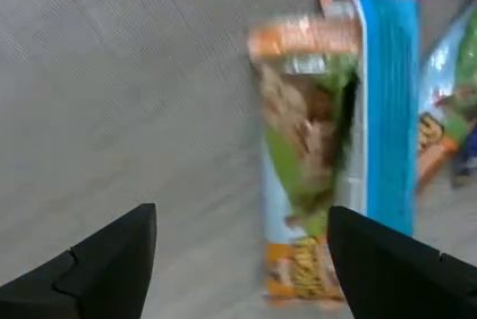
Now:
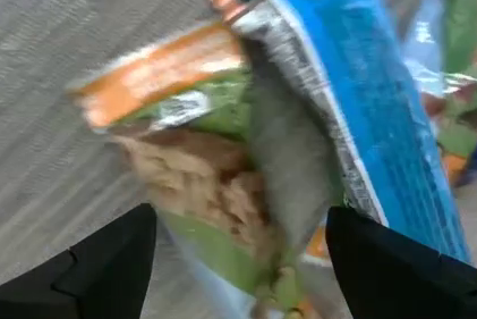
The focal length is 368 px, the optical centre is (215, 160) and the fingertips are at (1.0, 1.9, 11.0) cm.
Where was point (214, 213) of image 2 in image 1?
[295, 137]
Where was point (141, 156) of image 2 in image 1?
[269, 80]
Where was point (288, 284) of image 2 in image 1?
[317, 219]
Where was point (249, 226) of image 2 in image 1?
[312, 158]
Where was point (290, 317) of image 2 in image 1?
[309, 240]
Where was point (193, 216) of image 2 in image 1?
[281, 132]
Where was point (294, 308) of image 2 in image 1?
[313, 236]
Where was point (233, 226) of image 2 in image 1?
[302, 151]
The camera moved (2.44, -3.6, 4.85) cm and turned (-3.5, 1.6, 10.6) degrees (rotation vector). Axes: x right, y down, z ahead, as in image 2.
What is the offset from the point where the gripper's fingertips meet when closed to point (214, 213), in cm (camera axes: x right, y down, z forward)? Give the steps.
Match in image 1: (295, 137)
Lens distortion: small
Corrected for the turn = (295, 137) rotated by (3.5, -1.6, -10.6) degrees = (277, 101)
Disparity in y = 101 − 213 = -112 px
Pixels from centre = 101 − 160 = -59 px
Depth = (focal length × move down − pixels from centre × move ahead) ÷ disparity = (368 × (-3.6) − (-59) × 4.85) ÷ (-112) = (-1324.8 − (-286.15)) ÷ (-112) = -1038.65 ÷ (-112) = 9.3 cm
Right of the camera = (x − centre x) × depth ÷ focal length = (214 − 215) × 9.3 ÷ 368 = 0.0 cm
Down from the camera = (y − centre y) × depth ÷ focal length = (213 − 160) × 9.3 ÷ 368 = 1.3 cm
Offset = (right, down, depth) − fingertips = (0.0, 1.3, 9.3) − (1.0, 1.9, 11.0) = (-1.0, -0.6, -1.7) cm
If I closed now, would that point be between the fingertips? maybe
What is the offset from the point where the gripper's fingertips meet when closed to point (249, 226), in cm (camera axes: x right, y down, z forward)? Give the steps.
Match in image 1: (312, 158)
Lens distortion: small
Corrected for the turn = (312, 158) rotated by (3.5, -1.6, -10.6) degrees = (297, 119)
Disparity in y = 119 − 226 = -107 px
Pixels from centre = 119 − 160 = -41 px
Depth = (focal length × move down − pixels from centre × move ahead) ÷ disparity = (368 × (-3.6) − (-41) × 4.85) ÷ (-107) = (-1324.8 − (-198.85)) ÷ (-107) = -1125.95 ÷ (-107) = 10.5 cm
Right of the camera = (x − centre x) × depth ÷ focal length = (249 − 215) × 10.5 ÷ 368 = 1.0 cm
Down from the camera = (y − centre y) × depth ÷ focal length = (226 − 160) × 10.5 ÷ 368 = 1.9 cm
Offset = (right, down, depth) − fingertips = (1.0, 1.9, 10.5) − (1.0, 1.9, 11.0) = (0.0, 0.0, -0.5) cm
If I closed now, would that point be between the fingertips? yes
